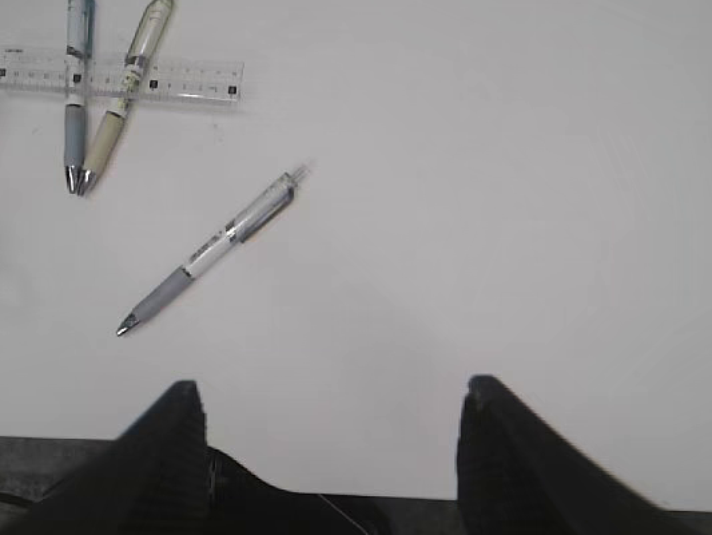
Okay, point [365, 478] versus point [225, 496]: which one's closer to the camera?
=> Point [365, 478]
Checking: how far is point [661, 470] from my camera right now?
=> 36.3 cm
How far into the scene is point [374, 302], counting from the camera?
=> 38.5 cm
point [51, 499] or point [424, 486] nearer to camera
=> Point [51, 499]
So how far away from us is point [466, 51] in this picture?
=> 40.4 cm
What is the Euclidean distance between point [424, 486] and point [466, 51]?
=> 25.8 cm
